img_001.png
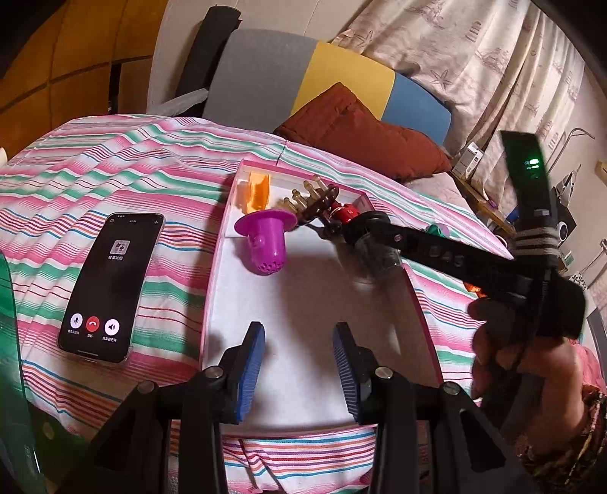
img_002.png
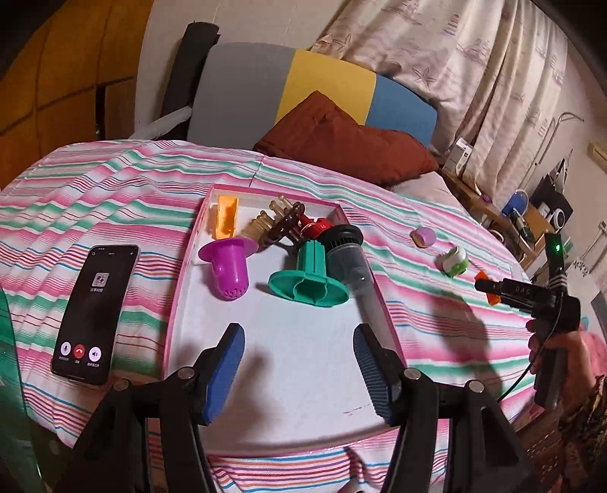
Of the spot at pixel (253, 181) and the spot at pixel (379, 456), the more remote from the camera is the spot at pixel (253, 181).
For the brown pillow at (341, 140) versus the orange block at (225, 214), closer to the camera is the orange block.
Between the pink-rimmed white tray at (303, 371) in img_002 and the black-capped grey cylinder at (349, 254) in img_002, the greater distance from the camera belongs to the black-capped grey cylinder.
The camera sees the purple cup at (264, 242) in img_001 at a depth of 186 mm.
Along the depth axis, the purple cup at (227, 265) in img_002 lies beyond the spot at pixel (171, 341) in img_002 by 51 mm.
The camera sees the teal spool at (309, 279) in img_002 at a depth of 214 mm.
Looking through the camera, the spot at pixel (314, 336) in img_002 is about 202 mm away.
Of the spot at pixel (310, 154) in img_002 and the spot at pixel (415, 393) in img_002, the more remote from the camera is the spot at pixel (310, 154) in img_002.
